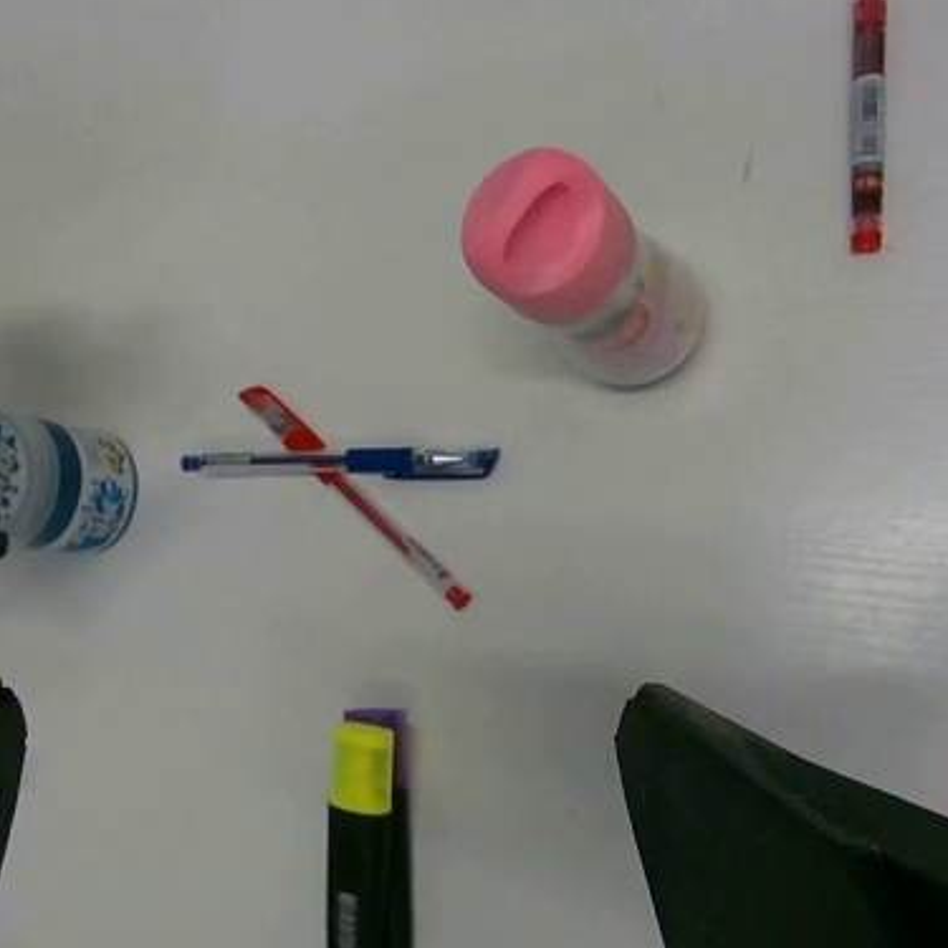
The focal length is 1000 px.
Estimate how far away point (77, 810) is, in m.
0.52
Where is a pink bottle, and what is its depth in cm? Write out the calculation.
Location: (554, 243)
Endpoints: (534, 319), (631, 223)
Apparent size = √((631 − 534)² + (319 − 223)²) = 136 px
Actual size ≈ 3.6 cm
Depth = focal length × actual size ÷ apparent size = 1000 × 3.6 ÷ 136 = 26.5 cm
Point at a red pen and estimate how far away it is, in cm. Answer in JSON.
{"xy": [868, 109], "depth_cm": 32.9}
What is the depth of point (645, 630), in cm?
36.8
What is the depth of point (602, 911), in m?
0.37
